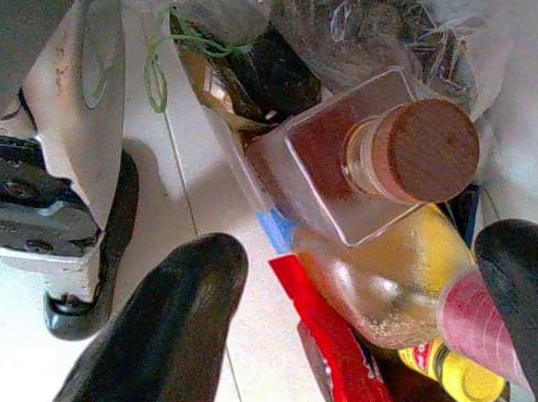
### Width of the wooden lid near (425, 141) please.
0.029 metres.

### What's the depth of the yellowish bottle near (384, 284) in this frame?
0.196 metres.

